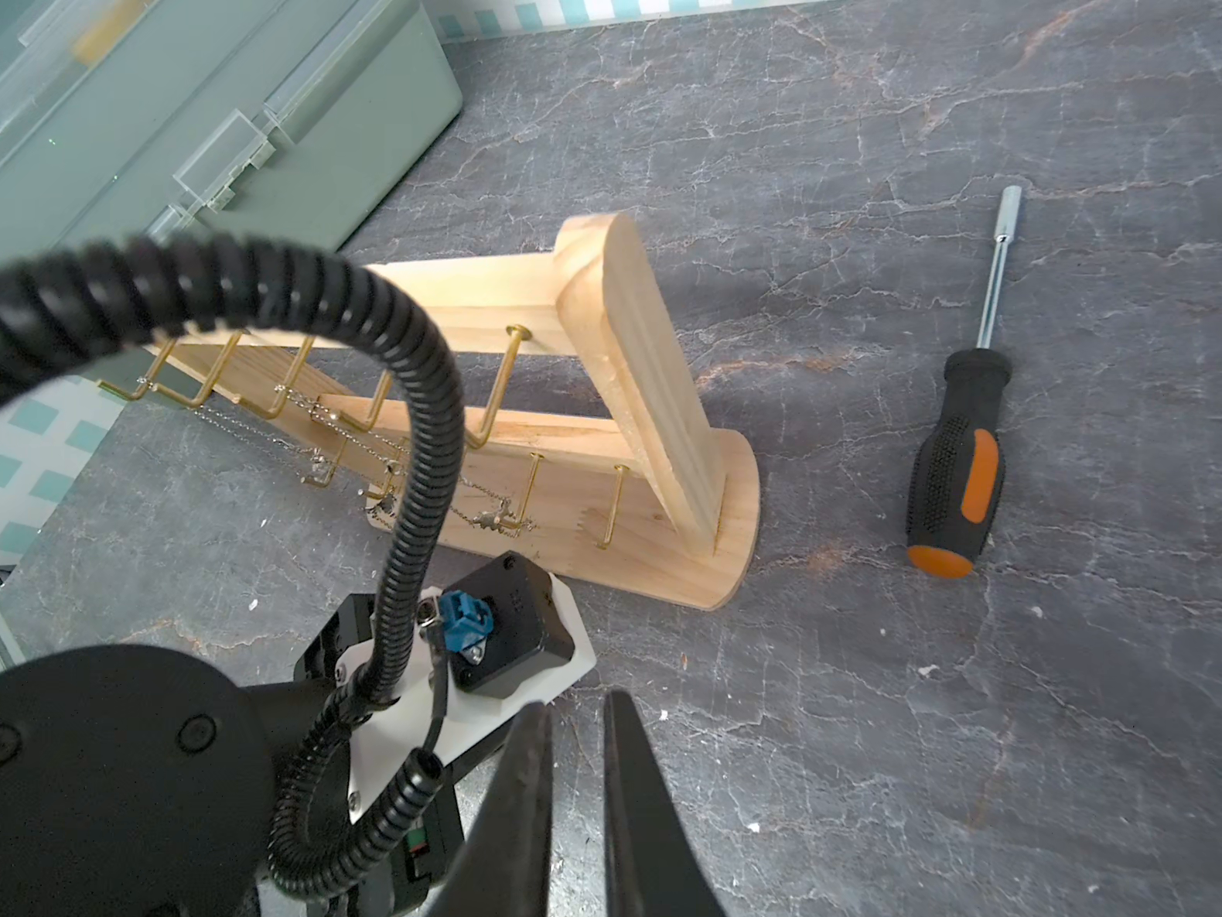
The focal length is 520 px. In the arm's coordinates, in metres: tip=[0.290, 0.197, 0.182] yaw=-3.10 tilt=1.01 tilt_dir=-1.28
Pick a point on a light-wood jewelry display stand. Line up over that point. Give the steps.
Light-wood jewelry display stand: pixel (633, 514)
Where the gripper would land: (714, 750)
Offset right in the picture ≈ -0.029 m
Offset up in the picture ≈ 0.105 m
Picture right, in the arm's axes = (cos(yaw), sin(yaw)) = (cos(-3.10), sin(-3.10)) = (-0.999, -0.042)
Picture up, in the arm's axes = (-sin(yaw), cos(yaw)) = (0.042, -0.999)
Move = offset right · picture right + offset up · picture up = -0.029 · (-0.999, -0.042) + 0.105 · (0.042, -0.999) = (0.033, -0.104) m
Goal = tip + move = (0.290, 0.197) + (0.033, -0.104) = (0.323, 0.093) m
Distance to move = √(0.033² + (-0.104)²) = 0.109 m
Lined up before the move (within 0.02 m)? 0.109 ≥ 0.02, so no
